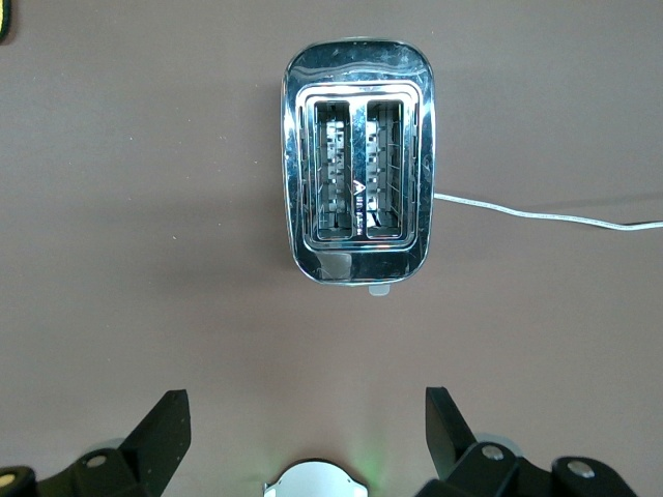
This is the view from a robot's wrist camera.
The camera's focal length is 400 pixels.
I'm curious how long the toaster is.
9.6 inches

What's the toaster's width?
6.0 inches

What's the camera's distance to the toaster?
16.0 inches

